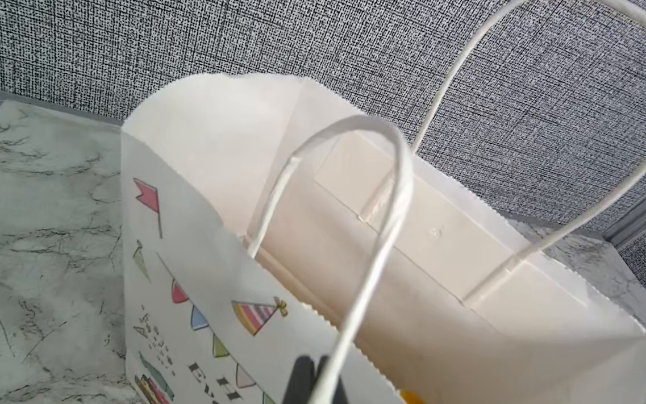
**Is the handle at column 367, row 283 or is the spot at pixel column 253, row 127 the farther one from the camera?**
the spot at pixel column 253, row 127

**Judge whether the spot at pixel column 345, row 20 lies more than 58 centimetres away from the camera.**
no

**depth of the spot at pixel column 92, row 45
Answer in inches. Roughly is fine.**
around 17 inches

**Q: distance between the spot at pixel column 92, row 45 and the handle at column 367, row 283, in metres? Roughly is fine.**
around 0.48 metres

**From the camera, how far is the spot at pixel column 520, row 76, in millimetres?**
around 563 millimetres

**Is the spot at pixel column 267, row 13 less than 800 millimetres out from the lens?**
yes

